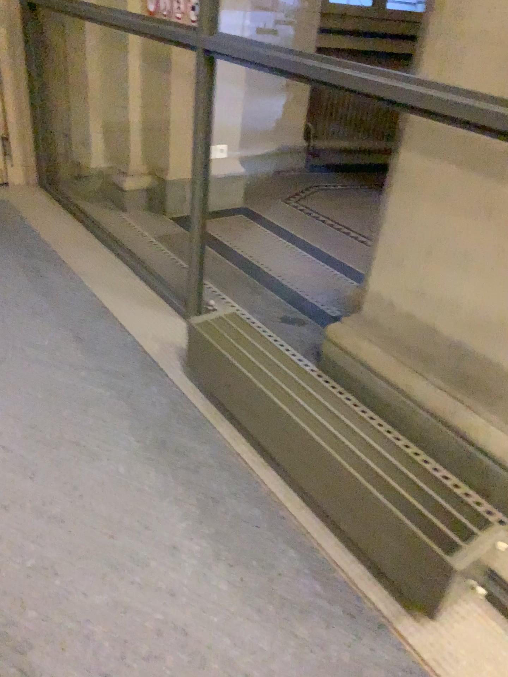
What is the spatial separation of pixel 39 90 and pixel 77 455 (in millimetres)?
2876

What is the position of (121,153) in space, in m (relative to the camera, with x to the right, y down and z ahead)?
(-0.85, -1.15, 3.62)

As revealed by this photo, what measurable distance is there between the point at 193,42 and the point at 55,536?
1.70 metres

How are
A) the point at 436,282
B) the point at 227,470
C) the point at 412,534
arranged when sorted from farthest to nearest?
the point at 436,282 → the point at 227,470 → the point at 412,534

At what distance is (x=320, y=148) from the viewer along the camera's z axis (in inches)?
186

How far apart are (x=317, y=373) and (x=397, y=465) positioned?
87 centimetres

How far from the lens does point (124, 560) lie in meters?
1.49

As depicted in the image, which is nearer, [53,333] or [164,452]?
[164,452]

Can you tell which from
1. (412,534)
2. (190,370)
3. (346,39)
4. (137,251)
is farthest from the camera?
(346,39)

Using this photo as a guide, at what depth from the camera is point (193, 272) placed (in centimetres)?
236

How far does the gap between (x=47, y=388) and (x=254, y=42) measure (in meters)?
1.39

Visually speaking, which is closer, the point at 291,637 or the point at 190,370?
the point at 291,637

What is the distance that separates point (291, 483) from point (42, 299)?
1531 millimetres

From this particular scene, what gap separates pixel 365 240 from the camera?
362cm

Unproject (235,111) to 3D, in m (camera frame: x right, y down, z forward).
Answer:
(-0.11, -1.42, 3.61)

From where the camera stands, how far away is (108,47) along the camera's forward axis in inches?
128

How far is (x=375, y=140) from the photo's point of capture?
4.94m

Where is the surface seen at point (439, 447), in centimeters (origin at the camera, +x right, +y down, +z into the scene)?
(64, 40, 193)

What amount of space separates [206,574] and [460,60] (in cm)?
160

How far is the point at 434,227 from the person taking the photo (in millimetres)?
1861

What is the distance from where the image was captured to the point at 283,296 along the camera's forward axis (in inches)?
113

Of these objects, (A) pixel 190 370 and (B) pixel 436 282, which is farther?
(A) pixel 190 370

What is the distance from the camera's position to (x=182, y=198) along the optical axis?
364 centimetres
